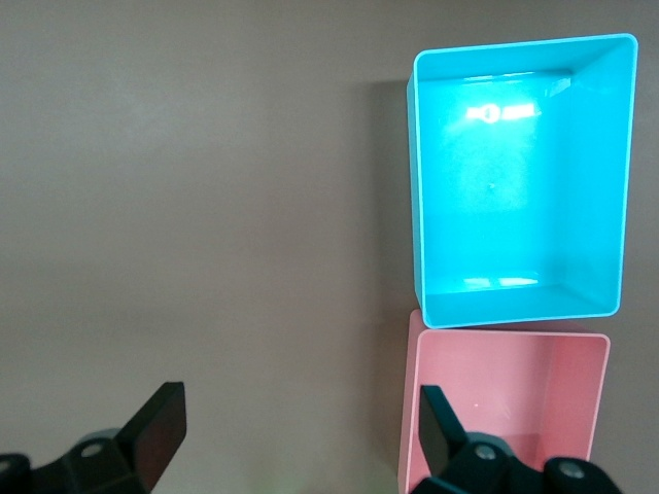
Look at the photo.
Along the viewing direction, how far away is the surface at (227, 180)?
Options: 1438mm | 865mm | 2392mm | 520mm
520mm
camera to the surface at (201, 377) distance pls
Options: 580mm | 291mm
580mm
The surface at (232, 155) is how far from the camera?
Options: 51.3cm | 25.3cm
51.3cm
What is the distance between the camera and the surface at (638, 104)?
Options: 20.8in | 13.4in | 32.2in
20.8in
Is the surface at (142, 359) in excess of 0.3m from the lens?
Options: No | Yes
Yes
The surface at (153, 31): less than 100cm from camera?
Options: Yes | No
Yes
